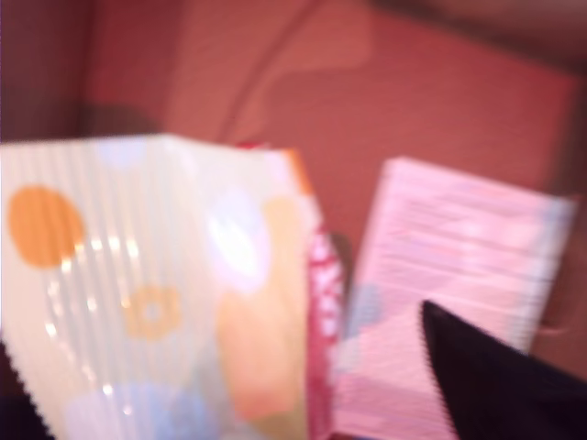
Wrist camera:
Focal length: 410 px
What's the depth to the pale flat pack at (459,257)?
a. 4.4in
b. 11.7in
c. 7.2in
c. 7.2in

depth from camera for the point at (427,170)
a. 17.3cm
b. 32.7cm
a. 17.3cm

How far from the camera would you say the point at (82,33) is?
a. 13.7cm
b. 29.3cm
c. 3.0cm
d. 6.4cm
a. 13.7cm

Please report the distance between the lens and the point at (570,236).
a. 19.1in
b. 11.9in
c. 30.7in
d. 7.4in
d. 7.4in

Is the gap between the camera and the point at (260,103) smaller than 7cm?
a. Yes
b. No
b. No

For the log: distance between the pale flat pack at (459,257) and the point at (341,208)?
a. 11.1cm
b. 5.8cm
b. 5.8cm

